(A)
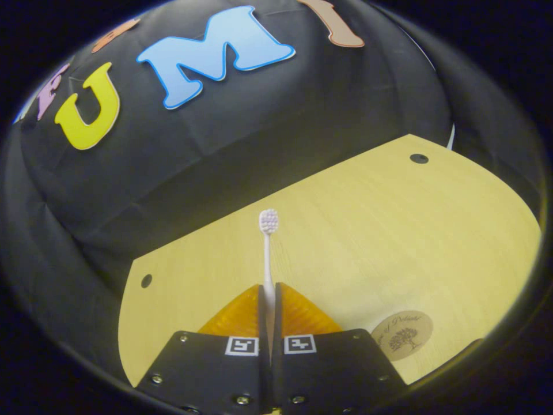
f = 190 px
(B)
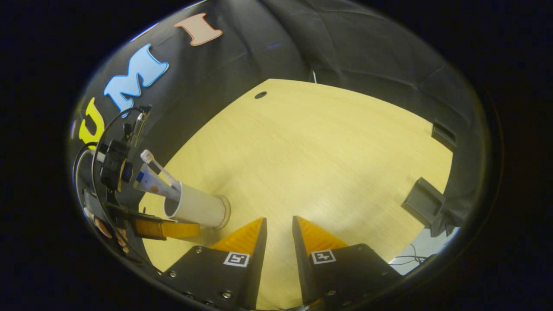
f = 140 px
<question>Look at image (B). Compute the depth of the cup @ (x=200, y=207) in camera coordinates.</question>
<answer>approx. 19.6 cm</answer>
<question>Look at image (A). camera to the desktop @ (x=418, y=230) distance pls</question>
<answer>approx. 26.1 cm</answer>
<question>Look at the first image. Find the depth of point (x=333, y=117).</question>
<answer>approx. 43.6 cm</answer>
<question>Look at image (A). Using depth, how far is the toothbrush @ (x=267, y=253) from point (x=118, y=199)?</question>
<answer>approx. 55.2 cm</answer>
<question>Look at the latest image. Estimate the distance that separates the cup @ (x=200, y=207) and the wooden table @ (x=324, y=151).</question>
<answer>approx. 25.2 cm</answer>
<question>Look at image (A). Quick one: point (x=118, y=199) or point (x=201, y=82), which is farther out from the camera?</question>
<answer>point (x=118, y=199)</answer>
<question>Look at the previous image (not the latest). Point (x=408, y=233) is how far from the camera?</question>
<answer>approx. 27.0 cm</answer>
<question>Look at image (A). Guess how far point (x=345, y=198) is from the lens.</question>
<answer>approx. 40.4 cm</answer>
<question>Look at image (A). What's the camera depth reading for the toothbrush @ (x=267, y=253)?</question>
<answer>approx. 15.9 cm</answer>
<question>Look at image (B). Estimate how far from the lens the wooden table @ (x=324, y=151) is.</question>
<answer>approx. 25.0 cm</answer>
